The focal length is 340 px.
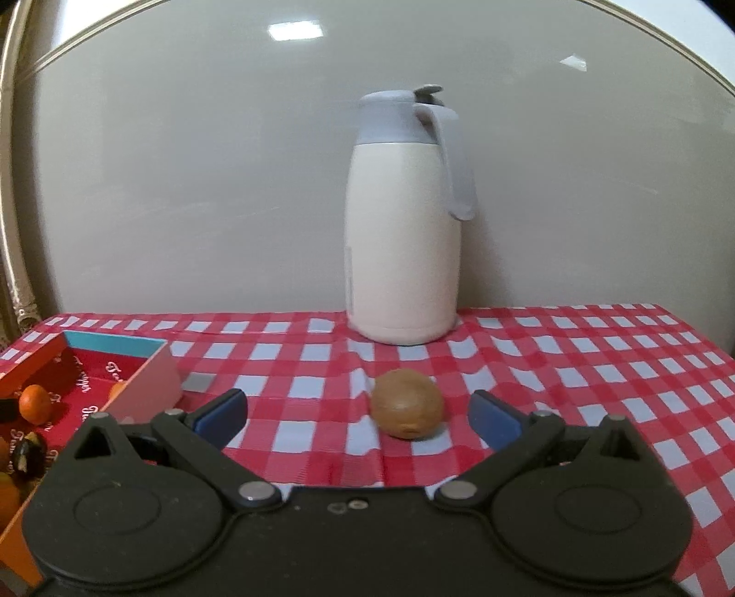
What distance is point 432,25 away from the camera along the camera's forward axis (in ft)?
1.08

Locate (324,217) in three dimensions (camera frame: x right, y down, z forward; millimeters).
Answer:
(-46, -123, 439)

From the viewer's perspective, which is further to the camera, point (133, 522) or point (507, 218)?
point (507, 218)

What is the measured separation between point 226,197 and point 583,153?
1.699 feet

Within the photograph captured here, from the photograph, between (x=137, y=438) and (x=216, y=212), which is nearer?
(x=137, y=438)

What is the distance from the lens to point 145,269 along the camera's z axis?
47.1cm

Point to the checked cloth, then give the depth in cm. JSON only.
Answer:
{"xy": [574, 358], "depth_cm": 31.1}

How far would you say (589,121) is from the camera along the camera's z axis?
14.17 inches

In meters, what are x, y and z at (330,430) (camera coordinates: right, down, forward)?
(-0.021, 0.089, 0.244)

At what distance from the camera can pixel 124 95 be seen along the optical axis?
0.36m

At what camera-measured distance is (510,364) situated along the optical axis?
308mm

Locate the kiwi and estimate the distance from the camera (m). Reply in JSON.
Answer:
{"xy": [407, 410], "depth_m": 0.220}

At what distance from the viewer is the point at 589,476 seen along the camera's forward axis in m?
0.05

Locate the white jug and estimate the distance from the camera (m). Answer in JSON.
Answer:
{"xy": [402, 221], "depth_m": 0.304}

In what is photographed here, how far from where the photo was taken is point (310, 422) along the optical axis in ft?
0.83

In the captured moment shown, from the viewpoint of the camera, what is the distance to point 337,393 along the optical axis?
0.29 meters

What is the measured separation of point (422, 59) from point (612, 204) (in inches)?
14.00

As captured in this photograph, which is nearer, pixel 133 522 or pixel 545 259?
pixel 133 522

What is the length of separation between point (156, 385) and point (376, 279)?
223 millimetres

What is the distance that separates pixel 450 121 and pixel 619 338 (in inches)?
13.11
